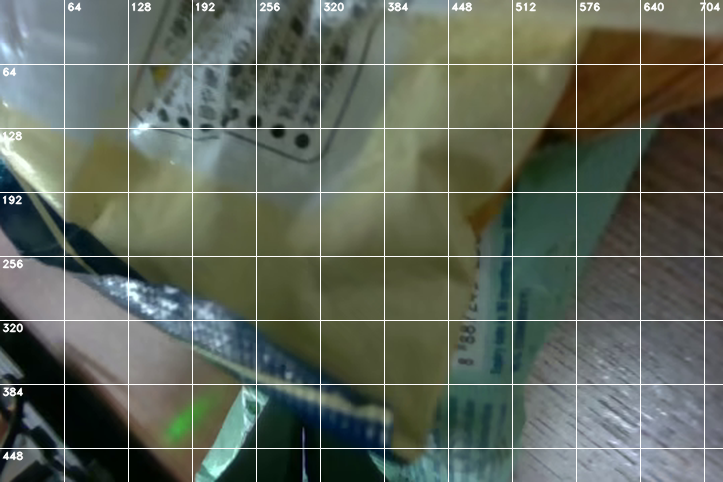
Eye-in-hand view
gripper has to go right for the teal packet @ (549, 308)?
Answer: yep
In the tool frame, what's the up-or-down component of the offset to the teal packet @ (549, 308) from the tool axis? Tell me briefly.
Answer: Around 0.025 metres up, I think.
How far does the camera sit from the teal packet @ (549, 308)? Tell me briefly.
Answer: About 0.082 metres.
